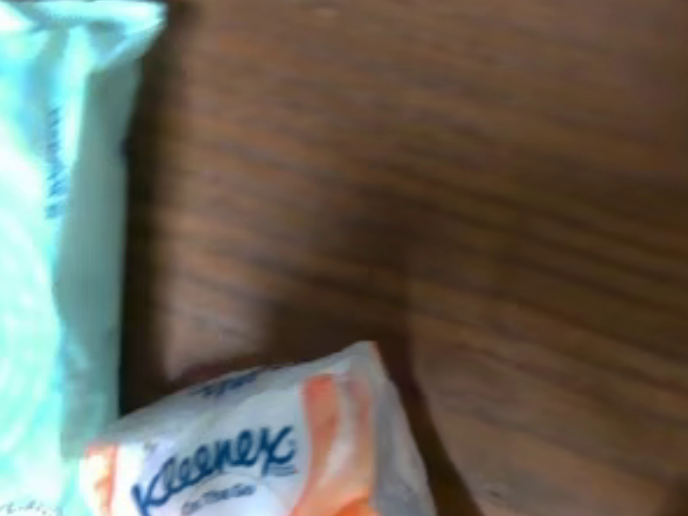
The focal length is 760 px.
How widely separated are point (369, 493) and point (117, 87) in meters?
0.091

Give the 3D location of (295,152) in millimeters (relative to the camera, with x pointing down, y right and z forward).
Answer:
(-22, -10, 160)

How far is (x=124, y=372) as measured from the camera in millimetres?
159

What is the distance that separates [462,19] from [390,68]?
18 mm

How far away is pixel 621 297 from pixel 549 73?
48mm

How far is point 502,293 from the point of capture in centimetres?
15.4

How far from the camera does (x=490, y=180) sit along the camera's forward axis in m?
0.156

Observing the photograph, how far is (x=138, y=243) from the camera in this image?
0.527ft

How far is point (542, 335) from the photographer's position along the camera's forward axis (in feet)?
0.501

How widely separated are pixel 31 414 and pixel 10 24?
7.1cm

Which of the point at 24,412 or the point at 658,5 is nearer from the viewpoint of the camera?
the point at 24,412

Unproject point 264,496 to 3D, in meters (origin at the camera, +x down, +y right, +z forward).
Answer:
(0.038, -0.013, 0.121)

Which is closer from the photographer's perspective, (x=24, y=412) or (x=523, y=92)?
(x=24, y=412)

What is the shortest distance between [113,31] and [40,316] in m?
0.058

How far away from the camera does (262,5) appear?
0.534 ft

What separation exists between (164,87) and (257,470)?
0.278 ft

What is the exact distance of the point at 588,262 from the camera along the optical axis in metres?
0.153

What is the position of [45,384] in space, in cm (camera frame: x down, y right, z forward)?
(2.2, -5.2, 13.2)

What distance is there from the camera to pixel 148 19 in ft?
0.501

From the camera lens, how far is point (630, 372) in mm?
151
